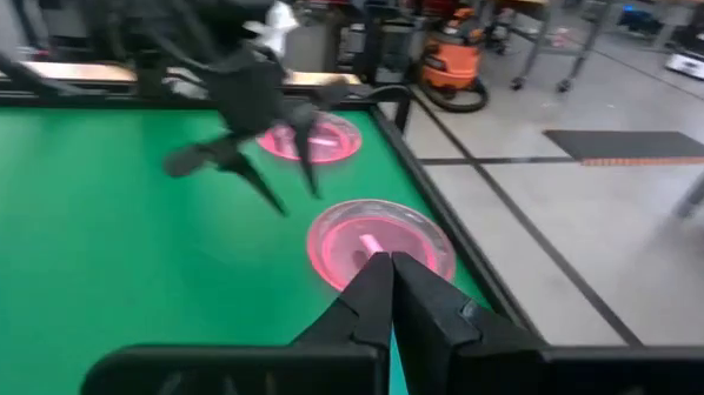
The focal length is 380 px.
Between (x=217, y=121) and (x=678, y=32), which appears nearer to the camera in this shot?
(x=217, y=121)

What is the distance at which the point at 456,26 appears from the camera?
3.095 m

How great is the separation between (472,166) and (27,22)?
2.753m

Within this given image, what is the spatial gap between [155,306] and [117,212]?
143 mm

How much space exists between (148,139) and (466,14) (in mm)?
3211

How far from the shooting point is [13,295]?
32.2cm

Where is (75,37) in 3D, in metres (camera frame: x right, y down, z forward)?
(-1.732, -1.008, 2.376)

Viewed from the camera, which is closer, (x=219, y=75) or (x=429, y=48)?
(x=219, y=75)

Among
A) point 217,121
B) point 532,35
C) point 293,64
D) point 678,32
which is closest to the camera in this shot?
point 217,121

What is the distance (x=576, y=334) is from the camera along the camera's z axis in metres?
1.454

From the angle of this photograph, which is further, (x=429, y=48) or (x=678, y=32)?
(x=678, y=32)

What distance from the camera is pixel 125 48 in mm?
549

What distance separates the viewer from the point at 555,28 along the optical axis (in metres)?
3.578

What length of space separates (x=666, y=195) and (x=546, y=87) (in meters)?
1.659

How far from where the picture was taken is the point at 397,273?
9.0 centimetres

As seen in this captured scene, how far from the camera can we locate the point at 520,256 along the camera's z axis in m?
1.765

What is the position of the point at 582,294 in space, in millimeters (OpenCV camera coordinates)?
(992, 419, 1635)

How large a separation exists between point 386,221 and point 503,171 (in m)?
2.113

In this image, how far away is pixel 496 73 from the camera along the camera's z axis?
3825 millimetres

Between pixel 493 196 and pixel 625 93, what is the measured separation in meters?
2.895

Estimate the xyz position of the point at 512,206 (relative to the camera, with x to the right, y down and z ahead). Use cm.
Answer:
(87.6, 4.9, 208.4)

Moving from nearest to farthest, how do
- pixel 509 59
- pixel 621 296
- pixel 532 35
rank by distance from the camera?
pixel 621 296 → pixel 532 35 → pixel 509 59

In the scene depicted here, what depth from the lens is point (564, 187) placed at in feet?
7.644
